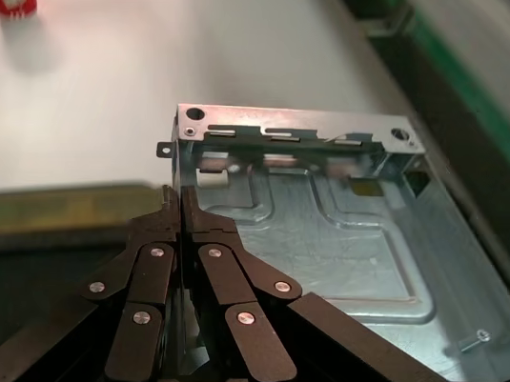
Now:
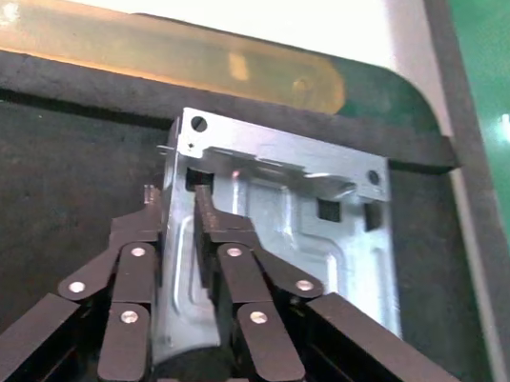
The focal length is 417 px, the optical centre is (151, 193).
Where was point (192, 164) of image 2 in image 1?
moved
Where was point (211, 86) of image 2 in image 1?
hidden
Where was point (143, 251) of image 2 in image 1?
on the gripper
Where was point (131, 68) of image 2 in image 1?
hidden
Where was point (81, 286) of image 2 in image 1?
on the gripper
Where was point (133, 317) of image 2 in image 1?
on the gripper
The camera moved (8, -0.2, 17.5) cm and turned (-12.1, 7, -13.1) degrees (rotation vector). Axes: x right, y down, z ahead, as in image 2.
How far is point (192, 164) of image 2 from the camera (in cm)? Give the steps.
Same point in image 1: it moved, so can't triangulate
Estimated depth: about 16.8 cm
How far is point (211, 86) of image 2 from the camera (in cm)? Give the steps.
Same point in image 1: hidden, so can't triangulate
Estimated depth: about 21.7 cm
